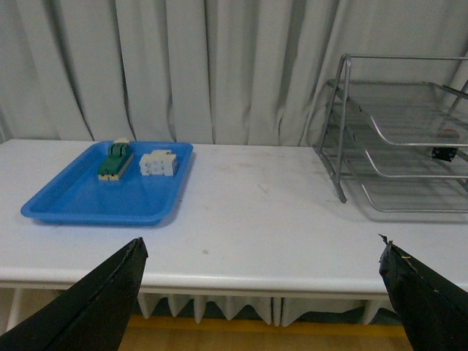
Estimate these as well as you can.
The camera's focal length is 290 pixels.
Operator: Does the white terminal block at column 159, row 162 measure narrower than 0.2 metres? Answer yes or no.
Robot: yes
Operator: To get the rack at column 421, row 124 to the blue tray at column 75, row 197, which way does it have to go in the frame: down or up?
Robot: down
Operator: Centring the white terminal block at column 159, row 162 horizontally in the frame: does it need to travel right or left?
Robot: right
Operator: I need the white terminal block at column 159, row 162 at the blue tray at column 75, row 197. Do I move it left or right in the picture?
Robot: left
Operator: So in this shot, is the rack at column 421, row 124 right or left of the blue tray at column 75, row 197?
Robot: right
